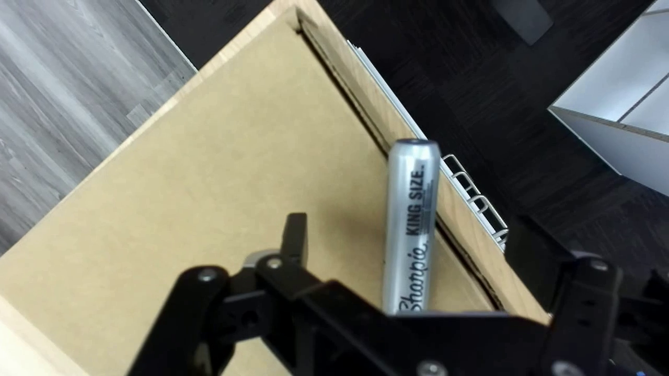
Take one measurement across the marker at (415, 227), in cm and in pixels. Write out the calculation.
Physical size ≈ 2.0 cm
Edge pixels: (386, 226), (434, 228)
Size in pixels = √((434 - 386)² + (228 - 226)²) = 48 px
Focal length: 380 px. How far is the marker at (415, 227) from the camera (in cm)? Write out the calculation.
Distance = focal length · physical size / size in pixels = 380 · 2.0 / 48 = 15.8 cm
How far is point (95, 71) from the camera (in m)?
1.122
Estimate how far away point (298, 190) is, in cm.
17.6
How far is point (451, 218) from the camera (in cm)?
26.0
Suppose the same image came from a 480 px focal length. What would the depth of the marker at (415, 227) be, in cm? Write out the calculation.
Distance = focal length · physical size / size in pixels = 480 · 2.0 / 48 = 20.0 cm
